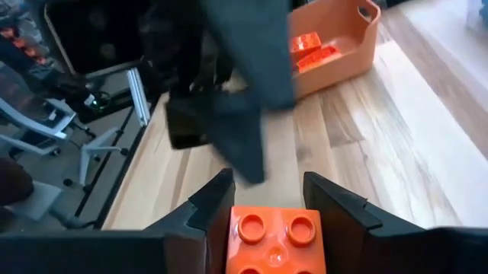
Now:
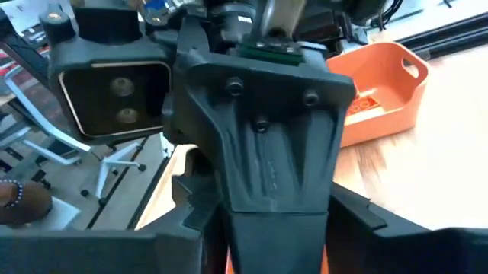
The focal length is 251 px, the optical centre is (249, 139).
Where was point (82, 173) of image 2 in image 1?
[62, 162]
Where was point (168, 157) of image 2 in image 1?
[145, 126]
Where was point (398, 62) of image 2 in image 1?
[355, 10]
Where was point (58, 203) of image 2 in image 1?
[39, 186]
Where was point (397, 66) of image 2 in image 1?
[354, 14]
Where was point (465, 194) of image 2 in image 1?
[410, 120]
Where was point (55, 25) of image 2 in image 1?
out of view
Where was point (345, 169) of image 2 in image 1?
[309, 114]
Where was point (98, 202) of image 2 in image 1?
[83, 189]
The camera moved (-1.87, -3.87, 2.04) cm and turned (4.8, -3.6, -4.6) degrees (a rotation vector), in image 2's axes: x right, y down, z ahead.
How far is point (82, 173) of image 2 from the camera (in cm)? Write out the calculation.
Match in image 1: (62, 162)
Lens distortion: small
With the camera's turn undone = (62, 162) rotated by (-4.8, 3.6, 4.6) degrees = (82, 168)
Disparity in y = 168 − 173 = -5 px, too small to triangulate
Depth ≈ 234.1 cm
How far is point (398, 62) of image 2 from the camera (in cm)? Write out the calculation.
Match in image 1: (355, 10)
Lens distortion: small
With the camera's turn undone = (355, 10) rotated by (-4.8, 3.6, 4.6) degrees = (379, 41)
Disparity in y = 41 − 62 = -21 px
Pixels from centre = 41 − 139 = -98 px
Depth = (focal length × move down − pixels from centre × move ahead) / disparity = (251 × (-3.87) − (-98) × 2.04) / (-21) = (-971.37 − (-199.92)) / (-21) = -771.45 / (-21) = 36.7 cm
